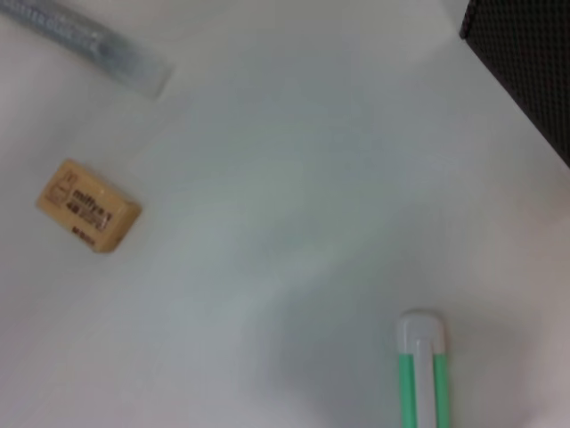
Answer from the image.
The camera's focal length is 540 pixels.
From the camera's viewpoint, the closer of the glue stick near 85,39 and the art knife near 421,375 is the art knife.
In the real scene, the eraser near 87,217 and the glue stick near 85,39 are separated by 7 centimeters, point to point.
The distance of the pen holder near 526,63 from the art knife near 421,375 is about 10 centimeters.
